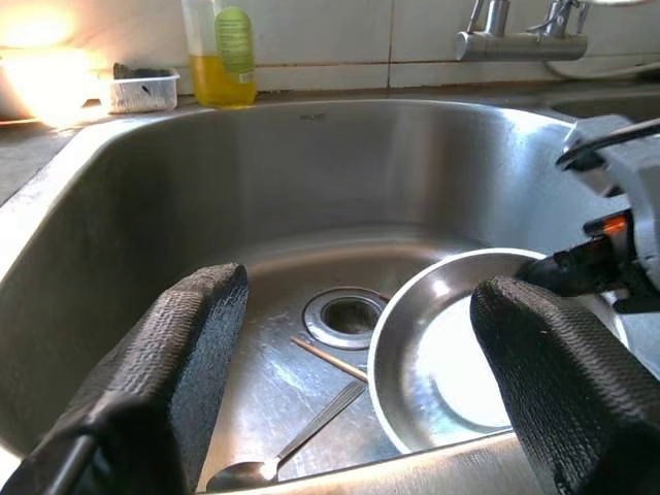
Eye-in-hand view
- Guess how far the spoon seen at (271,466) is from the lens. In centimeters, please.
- Approximately 30.8 centimeters.
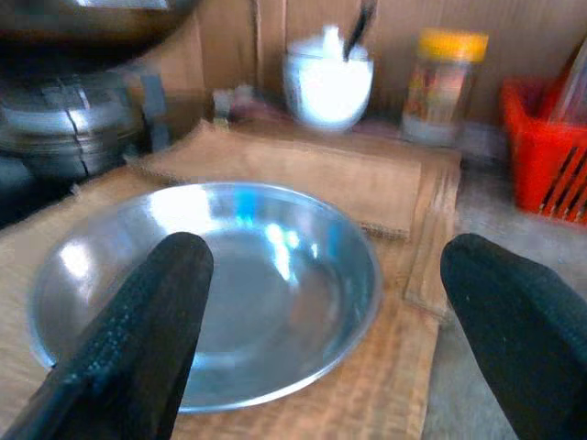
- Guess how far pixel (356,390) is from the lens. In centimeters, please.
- Approximately 16.1 centimeters.
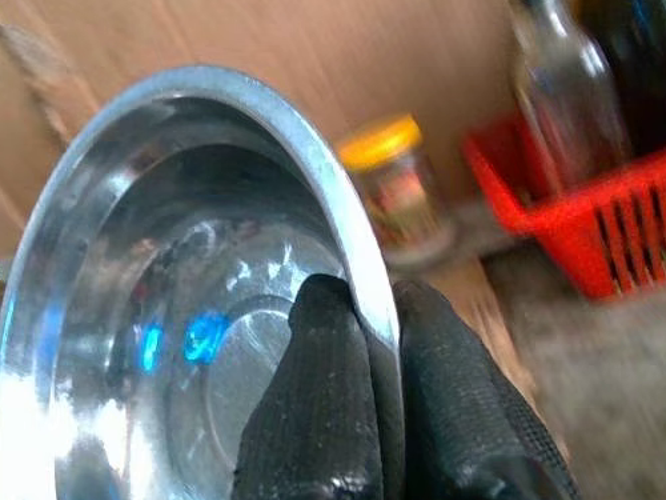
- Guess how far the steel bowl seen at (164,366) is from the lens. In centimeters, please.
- Approximately 17.4 centimeters.
